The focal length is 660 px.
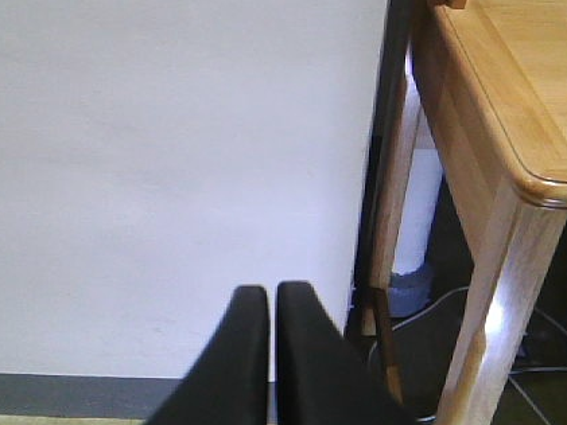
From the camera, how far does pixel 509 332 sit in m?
0.591

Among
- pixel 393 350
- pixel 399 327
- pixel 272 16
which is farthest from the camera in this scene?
pixel 399 327

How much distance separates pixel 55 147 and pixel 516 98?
0.528 m

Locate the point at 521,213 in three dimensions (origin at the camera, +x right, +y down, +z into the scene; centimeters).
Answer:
(17.6, 0.0, 50.0)

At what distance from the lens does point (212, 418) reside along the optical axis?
0.077 m

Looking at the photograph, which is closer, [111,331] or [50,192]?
[50,192]

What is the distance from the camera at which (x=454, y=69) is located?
63.2 centimetres

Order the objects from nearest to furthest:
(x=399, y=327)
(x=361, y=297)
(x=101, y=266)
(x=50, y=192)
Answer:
(x=50, y=192)
(x=101, y=266)
(x=361, y=297)
(x=399, y=327)

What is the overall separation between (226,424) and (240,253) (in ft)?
2.743

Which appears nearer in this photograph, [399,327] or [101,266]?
[101,266]

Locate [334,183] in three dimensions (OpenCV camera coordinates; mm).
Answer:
(64, -36, 834)

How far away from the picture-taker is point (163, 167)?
2.681 feet

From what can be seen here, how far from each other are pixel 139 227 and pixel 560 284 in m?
0.966

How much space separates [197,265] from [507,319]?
18.23 inches

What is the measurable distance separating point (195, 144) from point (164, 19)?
0.532ft

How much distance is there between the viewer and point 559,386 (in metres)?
1.258

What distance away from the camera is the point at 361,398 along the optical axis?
82 millimetres

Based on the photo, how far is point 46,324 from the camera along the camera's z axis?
100.0cm

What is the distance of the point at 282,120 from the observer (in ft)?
2.539

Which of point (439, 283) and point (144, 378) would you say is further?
point (439, 283)

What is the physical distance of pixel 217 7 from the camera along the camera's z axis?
68.3 cm

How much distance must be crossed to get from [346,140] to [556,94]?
28.0cm

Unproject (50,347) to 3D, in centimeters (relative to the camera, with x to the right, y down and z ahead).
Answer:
(-35.5, 20.5, 103.2)
